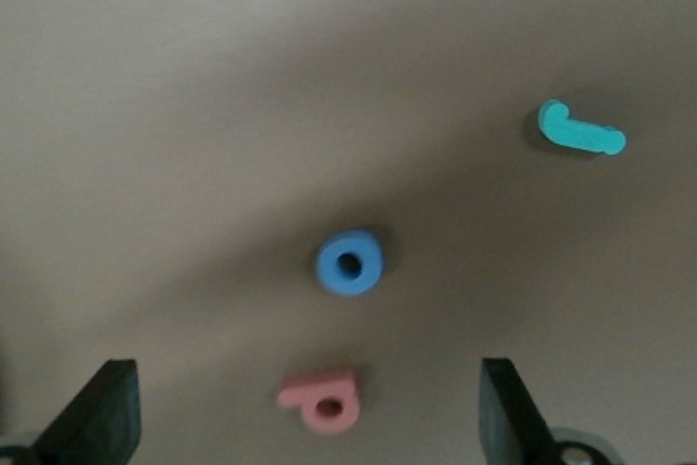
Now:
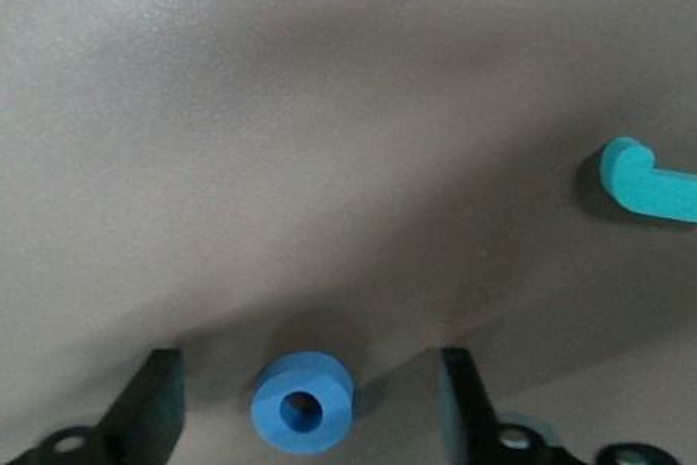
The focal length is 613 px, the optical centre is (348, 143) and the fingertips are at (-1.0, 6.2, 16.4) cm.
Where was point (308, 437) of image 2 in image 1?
[352, 283]
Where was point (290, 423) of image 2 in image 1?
[341, 274]
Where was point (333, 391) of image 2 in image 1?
[369, 252]
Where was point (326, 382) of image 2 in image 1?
[365, 246]
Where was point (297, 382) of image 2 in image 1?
[345, 247]
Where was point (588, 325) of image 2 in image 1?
[532, 217]
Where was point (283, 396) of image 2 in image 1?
[336, 257]
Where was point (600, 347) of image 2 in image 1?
[539, 232]
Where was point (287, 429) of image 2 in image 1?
[339, 279]
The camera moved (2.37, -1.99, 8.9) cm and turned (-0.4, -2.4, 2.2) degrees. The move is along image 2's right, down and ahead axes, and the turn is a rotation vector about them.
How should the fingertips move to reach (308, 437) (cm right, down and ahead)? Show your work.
Match in image 1: (352, 283)
Lens distortion: small
With the camera's turn undone = (352, 283) rotated by (0.4, 2.4, -2.2) degrees = (383, 278)
Parallax in y = 278 − 437 = -159 px
Pixels from centre = 278 − 143 = 135 px
Depth = (focal length × move down − pixels from centre × move ahead) ÷ parallax = (613 × (-1.99) − 135 × 8.9) ÷ (-159) = (-1219.87 − 1201.5) ÷ (-159) = -2421.37 ÷ (-159) = 15.2 cm
Right of the camera = (x − centre x) × depth ÷ focal length = (308 − 348) × 15.2 ÷ 613 = -1.0 cm
Down from the camera = (y − centre y) × depth ÷ focal length = (437 − 143) × 15.2 ÷ 613 = 7.3 cm
From the fingertips = (right, down, depth) − fingertips = (-1.0, 7.3, 15.2) − (-1.0, 6.2, 16.4) = (0.0, 1.1, -1.2) cm
Is that point where the fingertips would close? maybe
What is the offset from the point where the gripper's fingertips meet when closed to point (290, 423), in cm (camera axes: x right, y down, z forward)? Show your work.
Match in image 1: (341, 274)
Lens distortion: small
With the camera's turn undone = (341, 274) rotated by (0.4, 2.4, -2.2) degrees = (372, 269)
Parallax in y = 269 − 423 = -154 px
Pixels from centre = 269 − 143 = 126 px
Depth = (focal length × move down − pixels from centre × move ahead) ÷ parallax = (613 × (-1.99) − 126 × 8.9) ÷ (-154) = (-1219.87 − 1121.4) ÷ (-154) = -2341.27 ÷ (-154) = 15.2 cm
Right of the camera = (x − centre x) × depth ÷ focal length = (290 − 348) × 15.2 ÷ 613 = -1.4 cm
Down from the camera = (y − centre y) × depth ÷ focal length = (423 − 143) × 15.2 ÷ 613 = 6.9 cm
From the fingertips = (right, down, depth) − fingertips = (-1.4, 6.9, 15.2) − (-1.0, 6.2, 16.4) = (-0.4, 0.7, -1.2) cm
Is that point where the fingertips would close? yes
